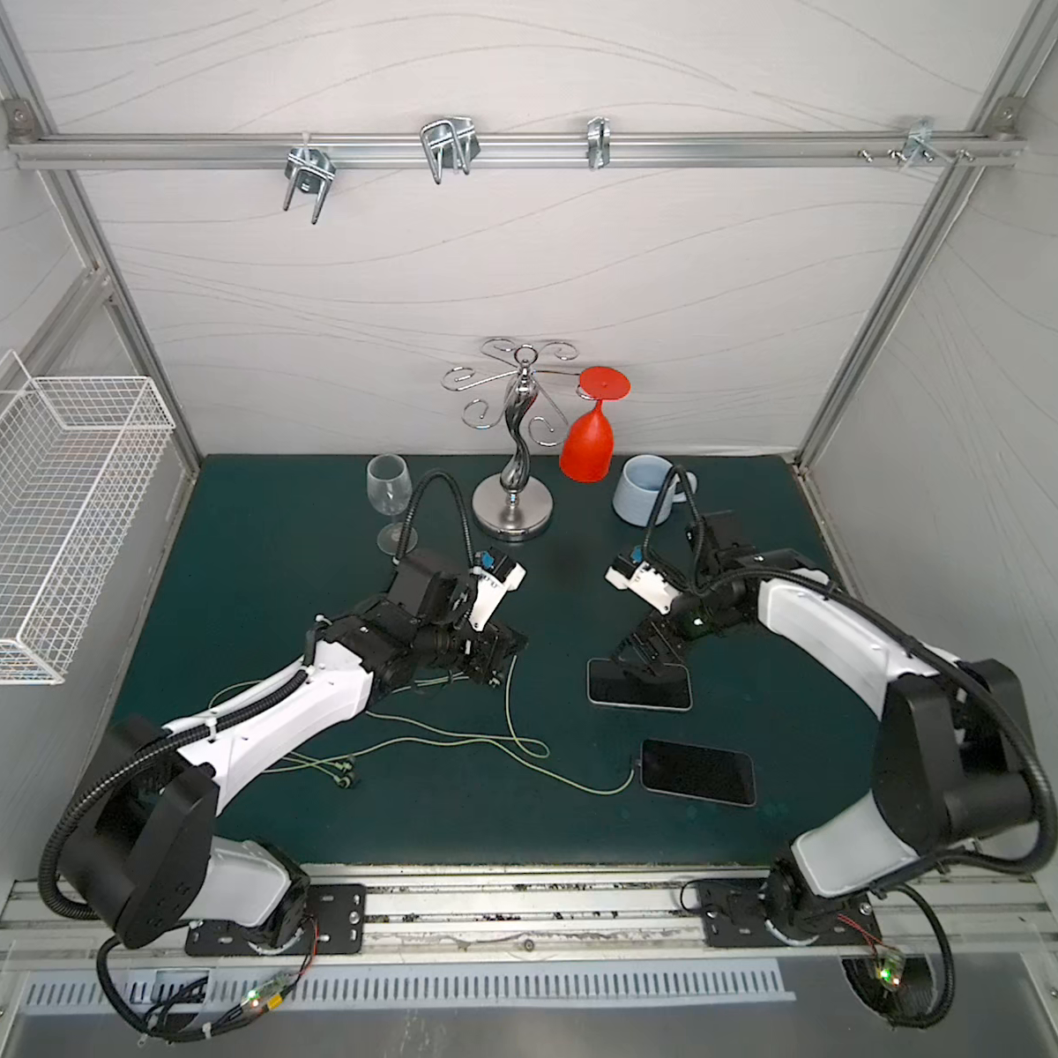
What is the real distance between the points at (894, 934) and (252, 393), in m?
1.212
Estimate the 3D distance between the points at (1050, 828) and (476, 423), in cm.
69.5
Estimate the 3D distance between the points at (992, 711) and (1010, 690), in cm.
5.4
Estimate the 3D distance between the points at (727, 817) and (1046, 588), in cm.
46.5
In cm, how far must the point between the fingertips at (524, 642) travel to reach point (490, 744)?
17.4
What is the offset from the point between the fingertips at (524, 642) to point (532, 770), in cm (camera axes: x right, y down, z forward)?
1.4, 18.3, 5.3
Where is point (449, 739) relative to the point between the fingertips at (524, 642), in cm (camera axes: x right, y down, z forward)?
-9.9, 14.8, 7.2
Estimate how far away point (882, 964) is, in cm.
73.4
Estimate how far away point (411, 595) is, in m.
0.651
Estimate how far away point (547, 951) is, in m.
0.736
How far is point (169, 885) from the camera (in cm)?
42.5
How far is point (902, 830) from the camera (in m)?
0.488
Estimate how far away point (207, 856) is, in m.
0.452
